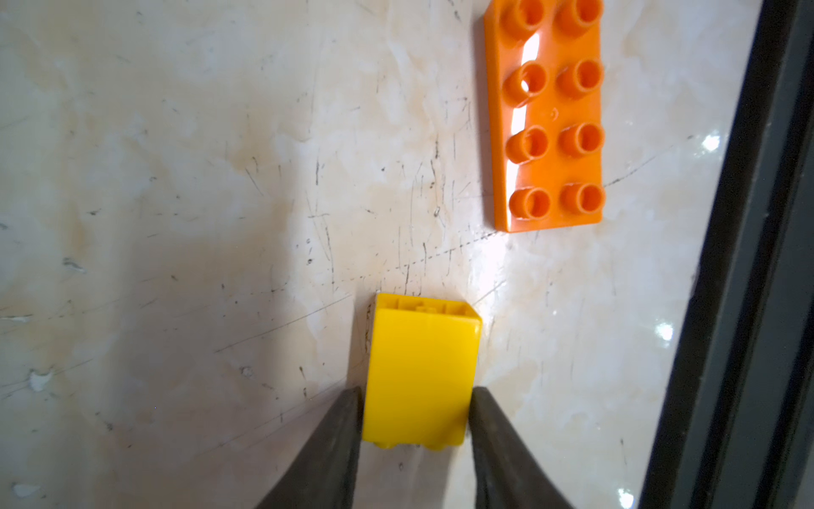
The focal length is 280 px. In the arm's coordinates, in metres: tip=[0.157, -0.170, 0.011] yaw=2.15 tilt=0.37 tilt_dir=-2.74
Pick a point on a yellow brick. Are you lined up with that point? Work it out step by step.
Yellow brick: pixel (421, 370)
Going straight down, the gripper lands at: (410, 404)
Offset right in the picture: about 0.002 m
Offset up in the picture: about 0.018 m
Picture right, in the arm's axes = (cos(yaw), sin(yaw)) = (cos(2.15), sin(2.15)) = (-0.547, 0.837)
Picture up, in the arm's axes = (-sin(yaw), cos(yaw)) = (-0.837, -0.547)
Move = offset right * picture right + offset up * picture up = 0.002 * (-0.547, 0.837) + 0.018 * (-0.837, -0.547) = (-0.016, -0.008) m
Goal = tip + move = (0.157, -0.170) + (-0.016, -0.008) = (0.141, -0.178) m
Length of the move = sqrt((-0.016)^2 + (-0.008)^2) = 0.018 m
Lined up (within 0.02 m)? 0.018 < 0.02, so yes
